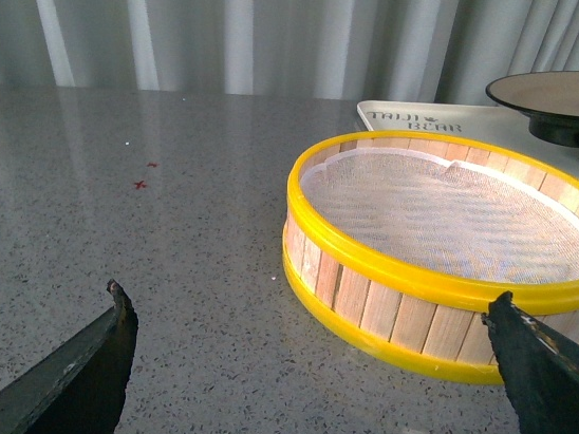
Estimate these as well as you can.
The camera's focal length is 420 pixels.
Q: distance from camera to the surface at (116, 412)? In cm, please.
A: 8.6
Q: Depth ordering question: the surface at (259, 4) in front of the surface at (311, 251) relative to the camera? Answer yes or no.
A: no
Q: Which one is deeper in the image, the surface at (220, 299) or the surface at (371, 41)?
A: surface at (371, 41)
